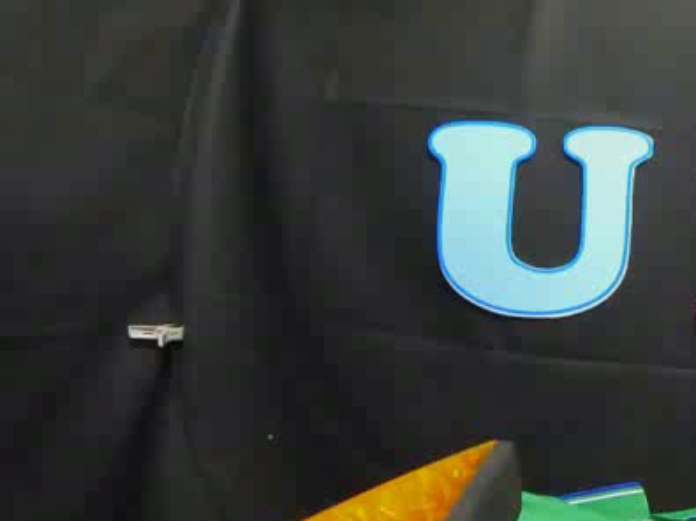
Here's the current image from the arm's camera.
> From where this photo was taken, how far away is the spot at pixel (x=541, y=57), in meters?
0.790 meters
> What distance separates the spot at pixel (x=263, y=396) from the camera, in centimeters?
108.8 centimeters
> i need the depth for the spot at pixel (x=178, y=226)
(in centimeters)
111.9 centimeters
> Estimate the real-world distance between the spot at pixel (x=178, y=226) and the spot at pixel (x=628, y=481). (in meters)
0.943 meters
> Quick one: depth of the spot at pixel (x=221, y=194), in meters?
1.091 meters
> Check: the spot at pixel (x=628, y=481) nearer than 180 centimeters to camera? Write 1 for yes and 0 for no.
1
